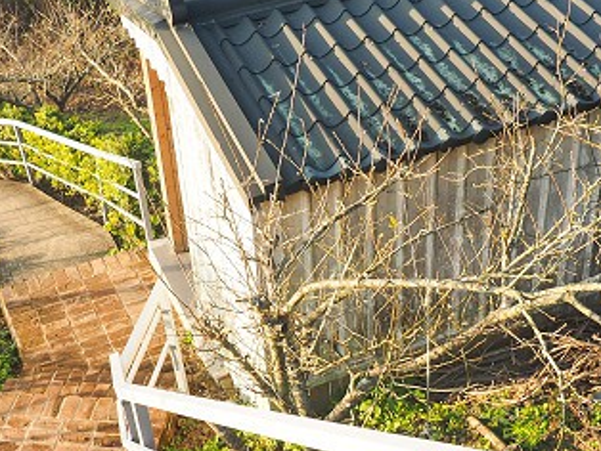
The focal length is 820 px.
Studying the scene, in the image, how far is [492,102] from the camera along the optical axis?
5.09 meters

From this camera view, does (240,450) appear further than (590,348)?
No

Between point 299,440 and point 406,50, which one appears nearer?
point 299,440

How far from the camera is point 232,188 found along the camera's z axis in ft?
16.9

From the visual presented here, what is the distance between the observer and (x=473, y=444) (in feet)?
17.9

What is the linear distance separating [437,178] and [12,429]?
3881 millimetres

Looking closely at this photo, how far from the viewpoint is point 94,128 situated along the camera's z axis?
12.4 m

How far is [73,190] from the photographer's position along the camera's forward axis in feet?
36.7

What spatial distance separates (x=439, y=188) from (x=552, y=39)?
129 centimetres

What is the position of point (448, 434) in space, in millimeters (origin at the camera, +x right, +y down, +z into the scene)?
(1000, 1422, 5616)

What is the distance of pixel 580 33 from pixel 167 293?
322 cm

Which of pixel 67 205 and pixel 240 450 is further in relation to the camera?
pixel 67 205

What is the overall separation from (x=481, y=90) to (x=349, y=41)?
91 centimetres

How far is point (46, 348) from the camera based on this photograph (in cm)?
755

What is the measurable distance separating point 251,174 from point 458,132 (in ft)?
4.24

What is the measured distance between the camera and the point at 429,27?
18.2 feet

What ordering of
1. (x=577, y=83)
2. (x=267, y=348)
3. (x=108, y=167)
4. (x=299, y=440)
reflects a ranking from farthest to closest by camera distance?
(x=108, y=167)
(x=577, y=83)
(x=267, y=348)
(x=299, y=440)

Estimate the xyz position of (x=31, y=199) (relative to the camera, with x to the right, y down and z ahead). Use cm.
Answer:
(-377, -36, 1135)

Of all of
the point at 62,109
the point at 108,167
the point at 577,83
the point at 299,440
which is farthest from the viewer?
the point at 62,109

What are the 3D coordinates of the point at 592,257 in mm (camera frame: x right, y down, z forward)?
(2079, 228, 5994)

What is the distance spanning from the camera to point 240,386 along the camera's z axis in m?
6.19

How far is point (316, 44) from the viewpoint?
17.5 feet

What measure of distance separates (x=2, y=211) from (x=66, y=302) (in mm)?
3457
